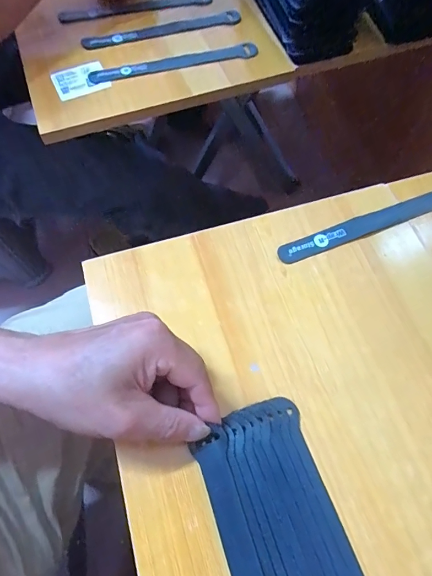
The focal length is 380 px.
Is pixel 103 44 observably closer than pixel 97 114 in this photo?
No

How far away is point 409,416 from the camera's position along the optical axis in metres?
0.29

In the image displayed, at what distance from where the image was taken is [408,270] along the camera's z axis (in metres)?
0.34

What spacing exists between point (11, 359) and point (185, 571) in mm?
174

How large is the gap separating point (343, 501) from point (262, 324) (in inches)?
5.56

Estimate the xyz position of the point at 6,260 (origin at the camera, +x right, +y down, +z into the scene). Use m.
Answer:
(-0.442, -0.057, 0.815)

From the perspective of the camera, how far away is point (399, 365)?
1.002 feet

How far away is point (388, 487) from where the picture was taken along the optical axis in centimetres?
26.7

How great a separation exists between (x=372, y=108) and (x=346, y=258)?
0.32 m

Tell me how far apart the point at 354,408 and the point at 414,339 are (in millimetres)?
79

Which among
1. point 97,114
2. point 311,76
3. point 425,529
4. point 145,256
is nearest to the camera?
point 425,529

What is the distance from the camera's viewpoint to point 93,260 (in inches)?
13.34

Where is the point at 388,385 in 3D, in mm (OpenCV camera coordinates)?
(139, 78, 301)

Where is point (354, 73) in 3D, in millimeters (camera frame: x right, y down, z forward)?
(180, -279, 494)

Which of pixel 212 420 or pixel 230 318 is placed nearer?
pixel 212 420

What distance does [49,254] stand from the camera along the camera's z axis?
83.3cm

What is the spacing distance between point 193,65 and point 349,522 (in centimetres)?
49.6

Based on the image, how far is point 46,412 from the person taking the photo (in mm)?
224

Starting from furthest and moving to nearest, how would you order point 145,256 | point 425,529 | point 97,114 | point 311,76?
1. point 311,76
2. point 97,114
3. point 145,256
4. point 425,529

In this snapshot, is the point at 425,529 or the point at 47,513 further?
the point at 47,513

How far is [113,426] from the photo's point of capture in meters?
0.22

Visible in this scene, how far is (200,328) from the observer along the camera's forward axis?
1.036 feet

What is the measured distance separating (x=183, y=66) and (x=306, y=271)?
310 millimetres
